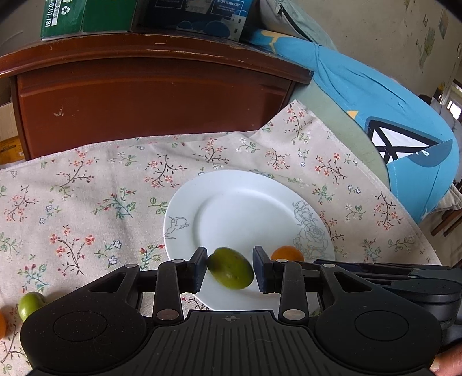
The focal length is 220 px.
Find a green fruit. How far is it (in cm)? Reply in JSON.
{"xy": [230, 272], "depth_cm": 13.6}
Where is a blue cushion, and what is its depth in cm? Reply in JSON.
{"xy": [390, 116], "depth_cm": 22.9}
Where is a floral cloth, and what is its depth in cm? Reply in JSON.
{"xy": [87, 208], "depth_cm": 19.9}
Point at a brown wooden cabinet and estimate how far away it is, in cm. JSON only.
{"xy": [150, 95], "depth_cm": 25.0}
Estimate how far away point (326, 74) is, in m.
0.301
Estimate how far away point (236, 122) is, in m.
0.361
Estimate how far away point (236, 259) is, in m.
0.141
